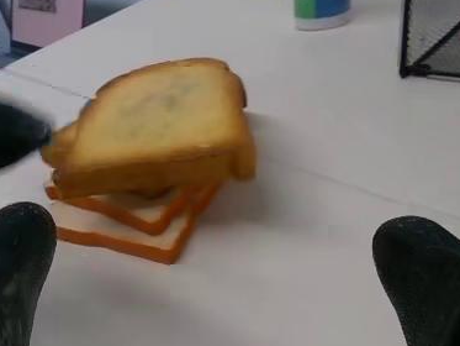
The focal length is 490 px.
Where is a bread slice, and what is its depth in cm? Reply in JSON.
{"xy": [165, 125], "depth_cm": 30.5}
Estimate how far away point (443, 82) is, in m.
0.382
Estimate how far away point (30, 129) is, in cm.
16.5
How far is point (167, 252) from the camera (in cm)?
28.7
